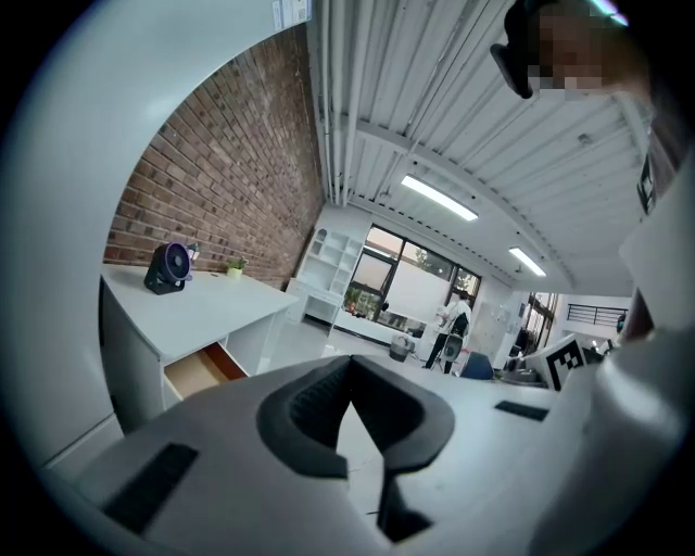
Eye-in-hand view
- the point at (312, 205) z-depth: 2.62 m.
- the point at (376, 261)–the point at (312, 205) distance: 1.92 m.
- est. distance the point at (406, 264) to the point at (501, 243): 2.20 m.
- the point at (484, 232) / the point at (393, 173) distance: 2.19 m.
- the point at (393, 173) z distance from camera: 2.29 m.
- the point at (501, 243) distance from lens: 2.70 m.
